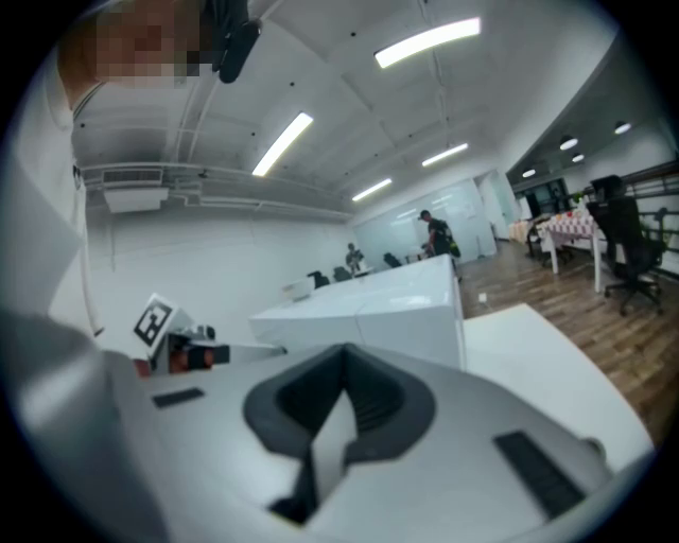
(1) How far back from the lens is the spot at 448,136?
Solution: 11 feet
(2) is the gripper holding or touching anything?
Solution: nothing that i can clearly see
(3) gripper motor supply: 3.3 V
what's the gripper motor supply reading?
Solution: the gripper motor supply reads 3.3 V.
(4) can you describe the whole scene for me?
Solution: it's a fisheye view of a bright, white-walled office or workshop with long ceiling lights and a wood-look floor. a grey and black gripper fills the bottom of the view, with big white surfaces just beyond it and a black-and-white marker on the left. a couple of people are in the background, and there's a black office chair and a table with a patterned cloth on the right.
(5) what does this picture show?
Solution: a wide fisheye shot over a gripper in a white room, with white furniture up close and people, chairs and tables further back.
